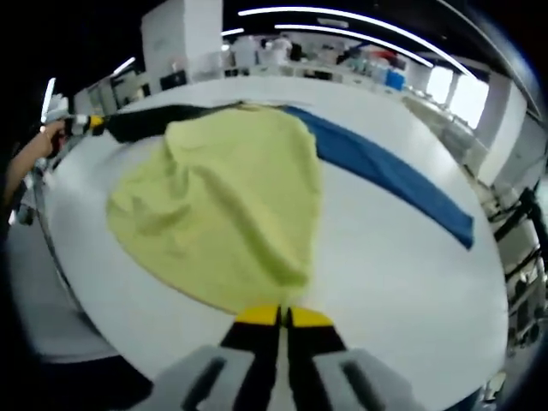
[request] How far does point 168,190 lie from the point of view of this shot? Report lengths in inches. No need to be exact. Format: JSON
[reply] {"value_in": 7}
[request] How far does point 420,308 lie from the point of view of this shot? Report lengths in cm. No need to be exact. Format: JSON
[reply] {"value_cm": 10}
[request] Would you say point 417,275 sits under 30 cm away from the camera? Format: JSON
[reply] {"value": true}
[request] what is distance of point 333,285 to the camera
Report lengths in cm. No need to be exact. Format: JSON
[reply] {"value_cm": 12}
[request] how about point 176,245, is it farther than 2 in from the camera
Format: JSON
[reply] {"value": true}
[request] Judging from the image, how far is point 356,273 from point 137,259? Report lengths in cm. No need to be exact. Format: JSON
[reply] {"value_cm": 20}
